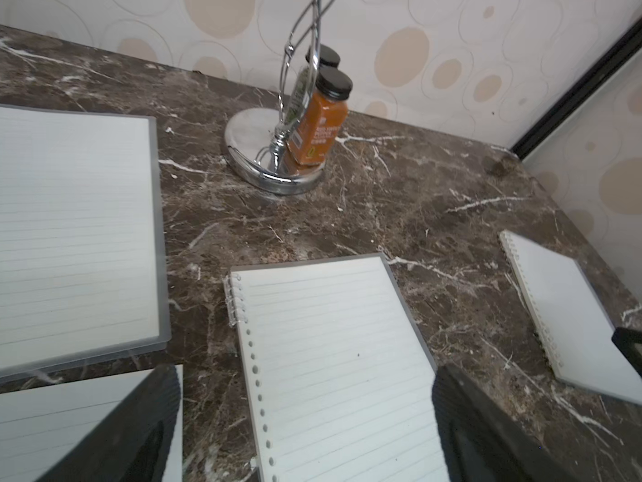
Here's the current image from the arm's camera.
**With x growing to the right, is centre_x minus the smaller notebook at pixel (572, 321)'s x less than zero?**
Yes

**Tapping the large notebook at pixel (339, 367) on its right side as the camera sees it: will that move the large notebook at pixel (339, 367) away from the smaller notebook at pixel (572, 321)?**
Yes

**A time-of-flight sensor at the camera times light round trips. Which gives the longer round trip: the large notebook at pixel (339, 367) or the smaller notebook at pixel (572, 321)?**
The smaller notebook

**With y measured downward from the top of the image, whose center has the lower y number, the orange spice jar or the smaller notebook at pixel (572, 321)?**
The orange spice jar

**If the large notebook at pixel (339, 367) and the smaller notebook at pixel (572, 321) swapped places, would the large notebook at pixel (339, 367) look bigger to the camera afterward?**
No

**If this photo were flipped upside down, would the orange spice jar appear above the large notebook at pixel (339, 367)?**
No

